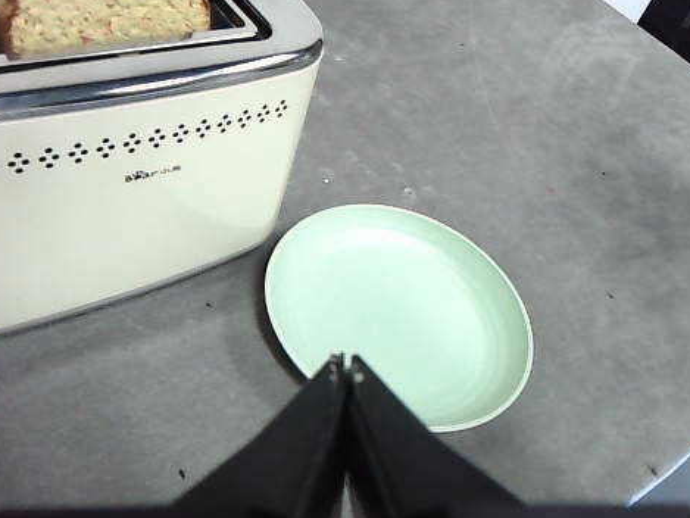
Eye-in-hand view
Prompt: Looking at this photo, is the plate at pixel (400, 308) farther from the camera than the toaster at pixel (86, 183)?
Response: yep

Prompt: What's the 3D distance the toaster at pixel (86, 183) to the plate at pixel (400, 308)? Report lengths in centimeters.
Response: ~25.5 cm

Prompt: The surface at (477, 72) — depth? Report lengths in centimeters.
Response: The surface at (477, 72) sits about 79.9 cm away.

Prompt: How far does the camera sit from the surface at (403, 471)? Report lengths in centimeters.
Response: Approximately 8.7 cm.

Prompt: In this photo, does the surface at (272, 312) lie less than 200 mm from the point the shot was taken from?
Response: nope

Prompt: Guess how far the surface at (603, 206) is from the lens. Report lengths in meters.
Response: 0.677 m, roughly.

